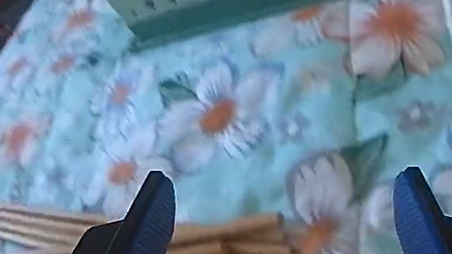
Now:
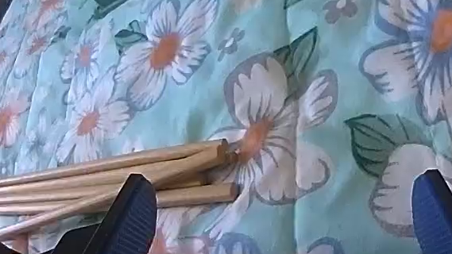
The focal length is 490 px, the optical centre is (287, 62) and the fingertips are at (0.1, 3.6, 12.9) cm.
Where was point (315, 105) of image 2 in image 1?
[380, 214]
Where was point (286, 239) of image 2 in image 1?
out of view
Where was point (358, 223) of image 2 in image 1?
out of view
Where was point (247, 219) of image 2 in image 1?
out of view
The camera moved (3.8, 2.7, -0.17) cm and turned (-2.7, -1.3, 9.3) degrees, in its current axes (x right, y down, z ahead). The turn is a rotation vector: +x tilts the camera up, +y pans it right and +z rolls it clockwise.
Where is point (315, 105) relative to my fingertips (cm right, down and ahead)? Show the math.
Match in image 1: (380, 214)
Lens distortion: small
Corrected for the turn = (380, 214) rotated by (2.7, 1.3, -9.3) degrees = (412, 172)
Parallax in x = 412 - 315 = 97 px
Pixels from centre = 412 - 287 = 125 px
Depth = (focal length · move right - pixels from centre · move ahead) / parallax = (490 · 3.8 - 125 · (-0.17)) / 97 = (1862 - (-21.25)) / 97 = 1883.25 / 97 = 19.4 cm
Right of the camera = (x - centre x) · depth / focal length = (315 - 287) · 19.4 / 490 = 1.1 cm
Down from the camera = (y - centre y) · depth / focal length = (105 - 62) · 19.4 / 490 = 1.7 cm
Offset = (right, down, depth) - fingertips = (1.1, 1.7, 19.4) - (0.1, 3.6, 12.9) = (1.0, -1.9, 6.5) cm
Between the fingers? no
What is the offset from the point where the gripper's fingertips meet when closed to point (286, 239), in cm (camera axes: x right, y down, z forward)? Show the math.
Match in image 1: out of view, so can't triangulate
Estimated depth ≈ 15.5 cm
Right of the camera ≈ 0.0 cm
Down from the camera ≈ 5.9 cm
Offset = (right, down, depth) - fingertips = (0.0, 5.9, 15.5) - (0.1, 3.6, 12.9) = (-0.1, 2.3, 2.6) cm
Between the fingers? no
